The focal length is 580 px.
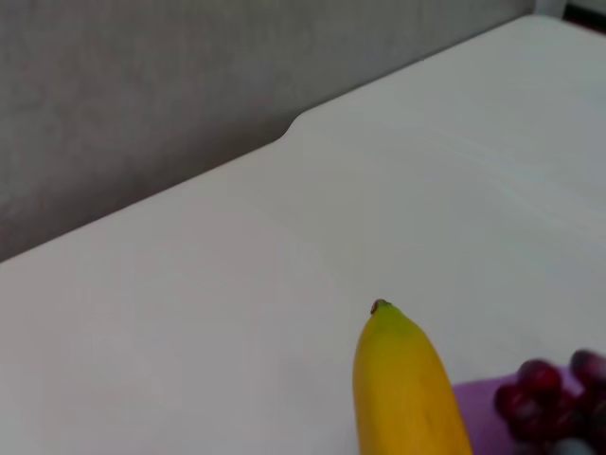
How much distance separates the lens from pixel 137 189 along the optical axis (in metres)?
0.51

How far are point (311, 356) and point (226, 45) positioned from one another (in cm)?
28.1

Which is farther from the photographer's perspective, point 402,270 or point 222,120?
point 222,120

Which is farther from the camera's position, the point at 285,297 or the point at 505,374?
the point at 285,297

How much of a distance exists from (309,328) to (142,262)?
13.5cm

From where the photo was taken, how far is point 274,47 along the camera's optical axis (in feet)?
1.72

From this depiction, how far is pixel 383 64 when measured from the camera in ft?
2.04

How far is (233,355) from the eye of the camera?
1.167 ft

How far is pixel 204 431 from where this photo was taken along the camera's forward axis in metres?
0.32

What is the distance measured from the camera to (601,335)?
1.176 feet

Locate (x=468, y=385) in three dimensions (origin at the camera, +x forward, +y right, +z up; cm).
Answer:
(32.8, 9.7, -8.8)

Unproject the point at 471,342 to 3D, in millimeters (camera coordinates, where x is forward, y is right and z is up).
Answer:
(357, 107, -69)

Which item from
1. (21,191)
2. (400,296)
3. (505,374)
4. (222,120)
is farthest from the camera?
(222,120)

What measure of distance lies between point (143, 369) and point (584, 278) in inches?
11.61

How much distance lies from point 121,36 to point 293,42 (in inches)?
6.51

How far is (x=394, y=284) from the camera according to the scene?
39.3cm

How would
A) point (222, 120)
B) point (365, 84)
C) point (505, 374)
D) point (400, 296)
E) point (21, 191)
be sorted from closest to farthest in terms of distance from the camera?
point (505, 374), point (400, 296), point (21, 191), point (222, 120), point (365, 84)

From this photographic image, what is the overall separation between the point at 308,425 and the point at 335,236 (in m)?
0.15

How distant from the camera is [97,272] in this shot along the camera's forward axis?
41.3 cm

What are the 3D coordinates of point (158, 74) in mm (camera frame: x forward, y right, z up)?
(466, -111, 125)

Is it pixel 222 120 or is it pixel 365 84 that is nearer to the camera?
pixel 222 120

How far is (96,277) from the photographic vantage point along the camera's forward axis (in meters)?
0.41

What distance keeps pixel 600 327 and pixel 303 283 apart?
0.19 metres
